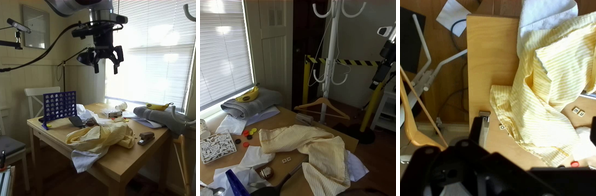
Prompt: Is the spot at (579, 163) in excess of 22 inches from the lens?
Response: yes

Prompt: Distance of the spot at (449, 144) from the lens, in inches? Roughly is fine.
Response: 55

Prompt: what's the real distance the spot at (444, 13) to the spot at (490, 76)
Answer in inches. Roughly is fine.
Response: 30

